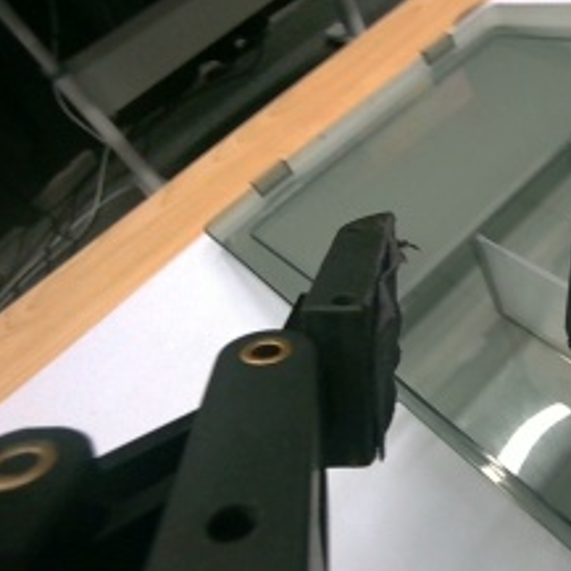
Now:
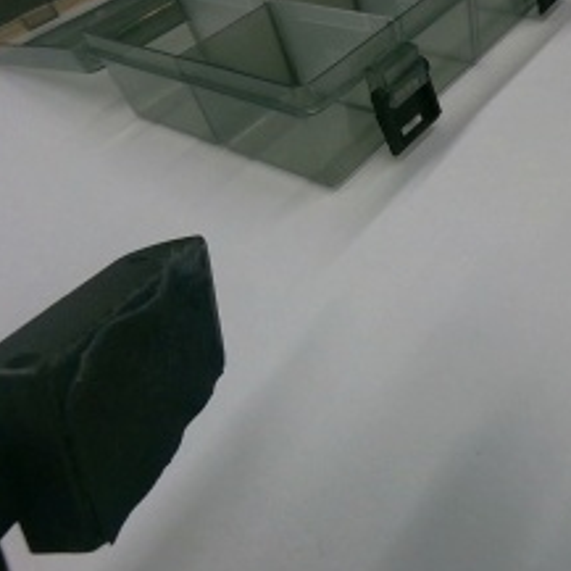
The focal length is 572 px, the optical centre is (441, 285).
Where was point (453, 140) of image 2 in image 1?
out of view
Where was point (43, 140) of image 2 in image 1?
hidden
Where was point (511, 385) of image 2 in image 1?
out of view
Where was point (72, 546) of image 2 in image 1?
on the gripper
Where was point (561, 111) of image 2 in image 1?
out of view
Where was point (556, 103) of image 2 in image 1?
out of view
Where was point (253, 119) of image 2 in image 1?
out of view
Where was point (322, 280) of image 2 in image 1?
out of view
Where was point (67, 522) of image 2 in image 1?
on the gripper
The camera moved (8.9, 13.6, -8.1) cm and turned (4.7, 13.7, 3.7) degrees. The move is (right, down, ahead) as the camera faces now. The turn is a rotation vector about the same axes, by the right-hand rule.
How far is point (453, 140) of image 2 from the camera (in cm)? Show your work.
Same point in image 1: out of view, so can't triangulate
Depth by eye ≈ 21.7 cm
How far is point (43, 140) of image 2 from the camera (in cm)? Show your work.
Same point in image 1: hidden, so can't triangulate
Depth by eye ≈ 25.8 cm
